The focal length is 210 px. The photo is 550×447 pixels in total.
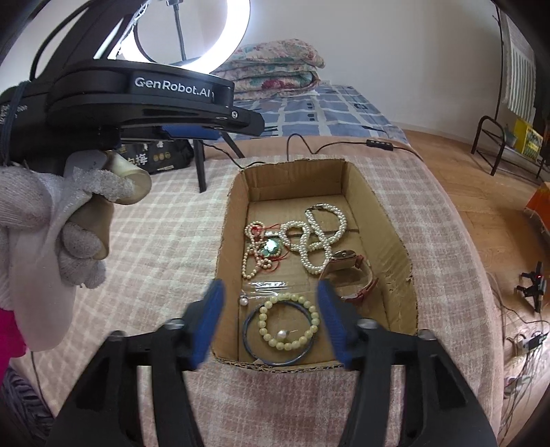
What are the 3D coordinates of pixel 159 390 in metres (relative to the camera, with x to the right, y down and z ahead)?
(-0.034, 0.049, 0.043)

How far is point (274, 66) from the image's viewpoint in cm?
80.6

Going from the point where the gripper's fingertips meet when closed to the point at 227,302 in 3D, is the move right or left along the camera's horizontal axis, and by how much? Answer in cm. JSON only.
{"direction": "left", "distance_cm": 4.2}

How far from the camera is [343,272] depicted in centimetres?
22.7

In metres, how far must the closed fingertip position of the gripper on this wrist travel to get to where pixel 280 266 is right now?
0.119

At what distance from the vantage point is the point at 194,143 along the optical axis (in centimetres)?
36.5

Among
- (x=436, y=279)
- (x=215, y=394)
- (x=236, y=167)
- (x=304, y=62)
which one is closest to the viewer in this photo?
(x=215, y=394)

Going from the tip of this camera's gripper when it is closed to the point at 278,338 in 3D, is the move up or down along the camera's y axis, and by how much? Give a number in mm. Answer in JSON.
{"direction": "down", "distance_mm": 70}

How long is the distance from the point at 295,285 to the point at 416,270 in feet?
0.508

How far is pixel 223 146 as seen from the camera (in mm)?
512

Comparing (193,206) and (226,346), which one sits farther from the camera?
(193,206)

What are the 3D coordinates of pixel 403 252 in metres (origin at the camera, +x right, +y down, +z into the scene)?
(0.127, 0.023, 0.174)

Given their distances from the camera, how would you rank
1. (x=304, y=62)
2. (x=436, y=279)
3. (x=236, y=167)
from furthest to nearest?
1. (x=304, y=62)
2. (x=236, y=167)
3. (x=436, y=279)

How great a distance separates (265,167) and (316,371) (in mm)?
267

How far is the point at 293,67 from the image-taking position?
796mm

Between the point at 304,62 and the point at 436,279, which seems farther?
the point at 304,62

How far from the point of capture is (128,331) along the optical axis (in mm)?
204

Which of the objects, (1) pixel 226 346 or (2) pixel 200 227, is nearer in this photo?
(1) pixel 226 346

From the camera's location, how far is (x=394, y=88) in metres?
1.089

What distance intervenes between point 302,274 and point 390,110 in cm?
162.2

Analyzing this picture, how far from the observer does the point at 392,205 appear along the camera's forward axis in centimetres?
29.7

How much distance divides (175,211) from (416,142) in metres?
1.549

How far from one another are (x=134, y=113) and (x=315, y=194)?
0.946 ft

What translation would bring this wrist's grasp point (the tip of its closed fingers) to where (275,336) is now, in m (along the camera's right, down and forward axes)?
(0.003, 0.068, 0.059)

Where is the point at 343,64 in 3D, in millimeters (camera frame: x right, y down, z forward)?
(497, -1118, 1062)

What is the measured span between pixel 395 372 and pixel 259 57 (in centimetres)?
114.2

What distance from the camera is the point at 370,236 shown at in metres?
0.236
